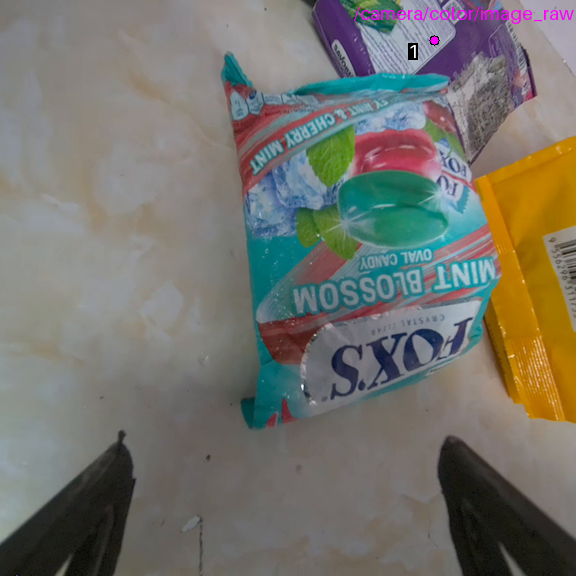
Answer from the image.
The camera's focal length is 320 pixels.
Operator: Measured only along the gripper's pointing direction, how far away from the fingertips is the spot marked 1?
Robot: approximately 165 millimeters
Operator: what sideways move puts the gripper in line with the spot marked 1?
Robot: right: 92 millimeters
